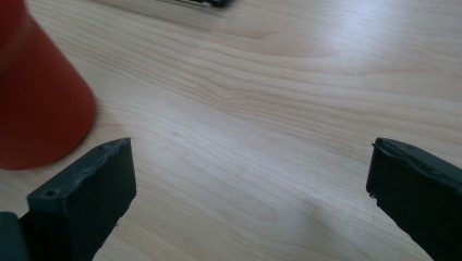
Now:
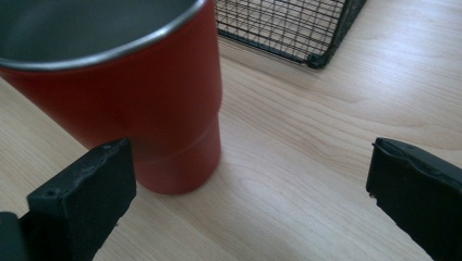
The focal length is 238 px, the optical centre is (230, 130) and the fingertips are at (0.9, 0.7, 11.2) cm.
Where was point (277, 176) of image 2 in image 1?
[164, 130]
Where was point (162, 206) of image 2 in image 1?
[21, 185]
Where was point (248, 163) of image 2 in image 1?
[132, 121]
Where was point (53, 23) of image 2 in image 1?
out of view
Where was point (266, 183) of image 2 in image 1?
[150, 139]
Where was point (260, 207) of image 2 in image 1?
[141, 168]
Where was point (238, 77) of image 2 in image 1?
[129, 28]
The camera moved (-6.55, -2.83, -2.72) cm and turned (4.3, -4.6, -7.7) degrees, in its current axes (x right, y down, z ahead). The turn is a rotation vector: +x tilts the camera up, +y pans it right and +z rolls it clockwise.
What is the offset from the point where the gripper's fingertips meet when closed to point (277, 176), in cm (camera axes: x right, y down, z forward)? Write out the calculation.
In image 1: (164, 130)
Lens distortion: small
Without the rotation = (164, 130) rotated by (-4.3, 4.6, 7.7) degrees = (183, 140)
Shift in x = 183 - 277 = -94 px
Pixels from centre = 183 - 230 = -47 px
Depth = (focal length * move right - pixels from centre * move ahead) / shift = (238 * (-6.55) - (-47) * (-2.72)) / (-94) = (-1558.9 - 127.84) / (-94) = -1686.74 / (-94) = 17.9 cm
Right of the camera = (x - centre x) * depth / focal length = (277 - 230) * 17.9 / 238 = 3.5 cm
Down from the camera = (y - centre y) * depth / focal length = (176 - 130) * 17.9 / 238 = 3.5 cm
From the fingertips = (right, down, depth) - fingertips = (3.5, 3.5, 17.9) - (0.9, 0.7, 11.2) = (2.6, 2.8, 6.7) cm
Is that point where the fingertips would close? no
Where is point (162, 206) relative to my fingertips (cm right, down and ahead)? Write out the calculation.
In image 1: (21, 185)
Lens distortion: small
Without the rotation = (21, 185) rotated by (-4.3, 4.6, 7.7) degrees = (44, 174)
Shift in x = 44 - 162 = -118 px
Pixels from centre = 44 - 230 = -186 px
Depth = (focal length * move right - pixels from centre * move ahead) / shift = (238 * (-6.55) - (-186) * (-2.72)) / (-118) = (-1558.9 - 505.92) / (-118) = -2064.82 / (-118) = 17.5 cm
Right of the camera = (x - centre x) * depth / focal length = (162 - 230) * 17.5 / 238 = -5.0 cm
Down from the camera = (y - centre y) * depth / focal length = (206 - 130) * 17.5 / 238 = 5.6 cm
From the fingertips = (right, down, depth) - fingertips = (-5.0, 5.6, 17.5) - (0.9, 0.7, 11.2) = (-5.9, 4.9, 6.3) cm
Is that point where the fingertips would close? no
